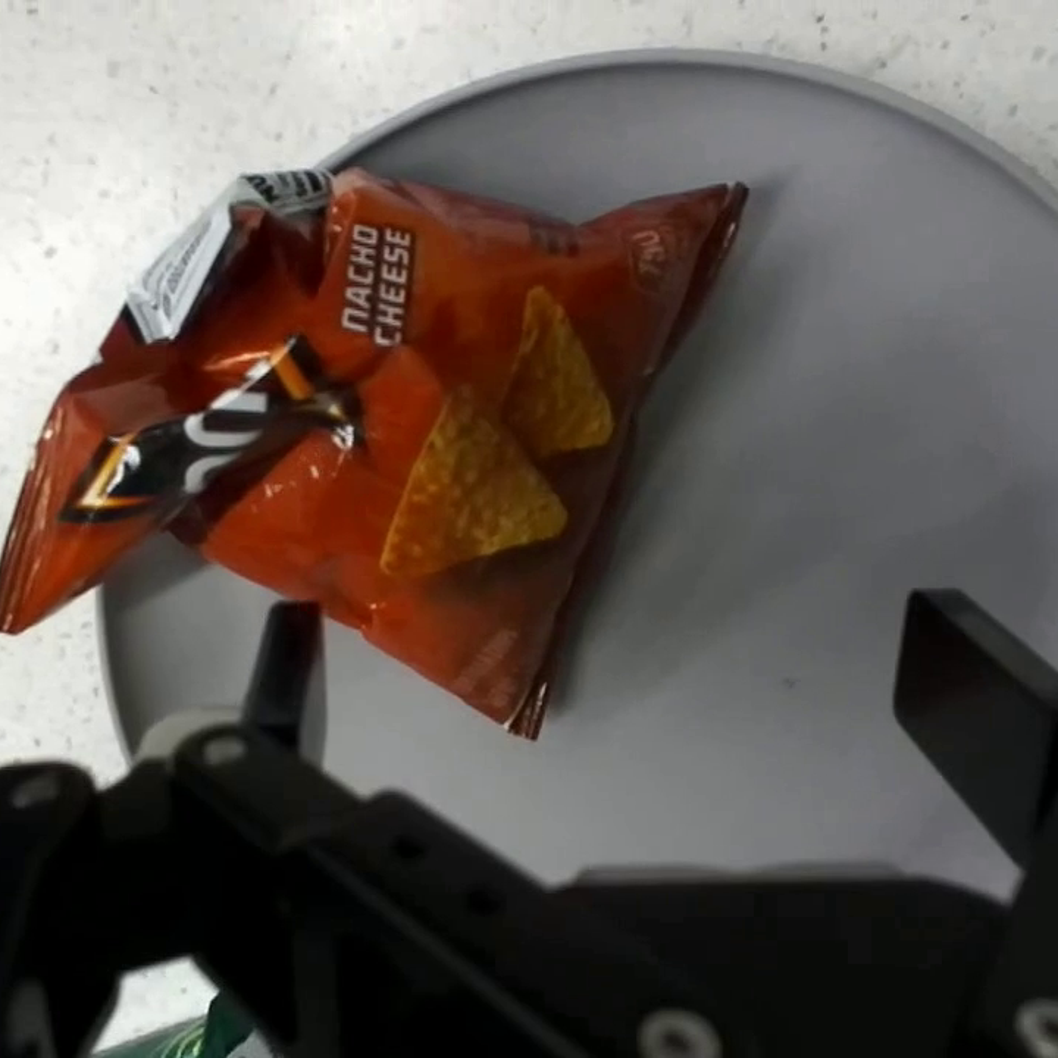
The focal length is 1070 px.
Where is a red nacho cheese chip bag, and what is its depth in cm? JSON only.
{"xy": [351, 406], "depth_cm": 20.3}
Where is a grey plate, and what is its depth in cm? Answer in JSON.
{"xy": [926, 420], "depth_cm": 25.3}
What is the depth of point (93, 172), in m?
0.26
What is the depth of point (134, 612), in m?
0.27
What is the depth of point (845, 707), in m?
0.27
